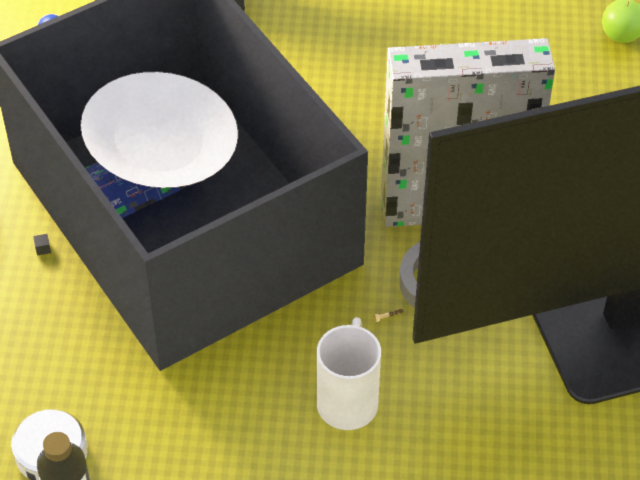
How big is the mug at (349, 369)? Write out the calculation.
True span ≈ 12.9 cm
Edges: (349, 325), (349, 429)
Apparent span = 429 − 325 = 104 px
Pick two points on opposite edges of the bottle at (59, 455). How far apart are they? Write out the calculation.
True span ≈ 5.0 cm
Edges: (38, 455), (84, 455)
Apparent span = 84 − 38 = 46 px
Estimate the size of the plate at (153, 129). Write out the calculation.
True span ≈ 19.3 cm
Edges: (82, 129), (236, 129)
Apparent span = 236 − 82 = 154 px
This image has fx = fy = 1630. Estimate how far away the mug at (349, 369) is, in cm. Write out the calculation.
Distance from the camera = focal length × true span ÷ apparent span = 1630 × 12.9 ÷ 104 = 202.2 cm
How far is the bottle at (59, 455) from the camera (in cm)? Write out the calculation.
Distance from the camera = focal length × true span ÷ apparent span = 1630 × 5.0 ÷ 46 = 177.2 cm
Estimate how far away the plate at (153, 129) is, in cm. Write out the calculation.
Distance from the camera = focal length × true span ÷ apparent span = 1630 × 19.3 ÷ 154 = 204.3 cm
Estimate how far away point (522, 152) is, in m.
1.67
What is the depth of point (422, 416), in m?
1.95
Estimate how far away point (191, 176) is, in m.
2.01
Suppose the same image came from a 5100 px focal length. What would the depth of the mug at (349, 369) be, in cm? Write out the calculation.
Distance from the camera = focal length × true span ÷ apparent span = 5100 × 12.9 ÷ 104 = 632.6 cm
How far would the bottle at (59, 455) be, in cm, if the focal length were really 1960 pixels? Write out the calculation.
Distance from the camera = focal length × true span ÷ apparent span = 1960 × 5.0 ÷ 46 = 213.0 cm
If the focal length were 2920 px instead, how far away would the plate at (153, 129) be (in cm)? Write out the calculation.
Distance from the camera = focal length × true span ÷ apparent span = 2920 × 19.3 ÷ 154 = 365.9 cm
